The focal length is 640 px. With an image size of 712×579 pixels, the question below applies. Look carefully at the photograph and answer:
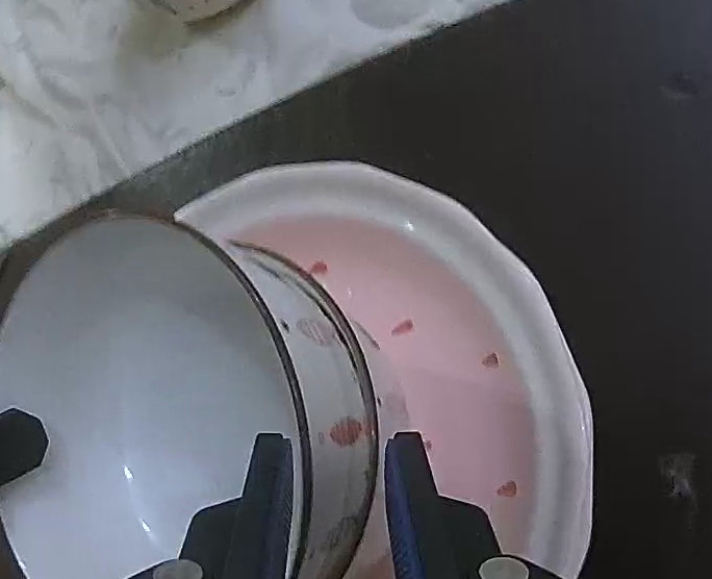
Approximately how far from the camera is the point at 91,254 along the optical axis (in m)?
0.153

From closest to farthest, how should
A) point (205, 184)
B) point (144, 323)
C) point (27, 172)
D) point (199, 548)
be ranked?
point (199, 548)
point (144, 323)
point (205, 184)
point (27, 172)

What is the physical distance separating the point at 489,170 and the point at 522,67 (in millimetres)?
45

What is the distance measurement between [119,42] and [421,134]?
0.235 m

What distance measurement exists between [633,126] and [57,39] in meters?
0.389

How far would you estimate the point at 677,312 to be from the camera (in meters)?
0.184

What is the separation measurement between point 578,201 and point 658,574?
0.125m

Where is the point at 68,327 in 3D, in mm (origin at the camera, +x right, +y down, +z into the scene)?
(-79, 10, 163)

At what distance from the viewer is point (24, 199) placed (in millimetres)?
374

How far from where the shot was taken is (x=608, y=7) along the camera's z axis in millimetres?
220

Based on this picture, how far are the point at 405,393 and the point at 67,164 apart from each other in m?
0.275

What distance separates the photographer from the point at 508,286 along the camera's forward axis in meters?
0.172

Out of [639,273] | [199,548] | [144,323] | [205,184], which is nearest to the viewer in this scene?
[199,548]

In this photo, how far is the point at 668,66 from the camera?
203 millimetres

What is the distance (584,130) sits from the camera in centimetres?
21.4

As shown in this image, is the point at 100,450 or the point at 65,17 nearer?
the point at 100,450

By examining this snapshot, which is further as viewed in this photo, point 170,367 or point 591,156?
point 591,156

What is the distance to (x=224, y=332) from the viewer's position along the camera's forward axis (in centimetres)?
15.2

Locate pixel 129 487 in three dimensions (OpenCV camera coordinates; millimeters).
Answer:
(-63, 55, 165)

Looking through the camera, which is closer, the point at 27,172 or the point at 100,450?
the point at 100,450

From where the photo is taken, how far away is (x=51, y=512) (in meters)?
0.156

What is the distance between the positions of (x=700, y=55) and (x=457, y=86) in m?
0.097

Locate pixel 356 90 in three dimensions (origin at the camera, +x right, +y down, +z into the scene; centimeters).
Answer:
(0.1, -8.6, 26.9)
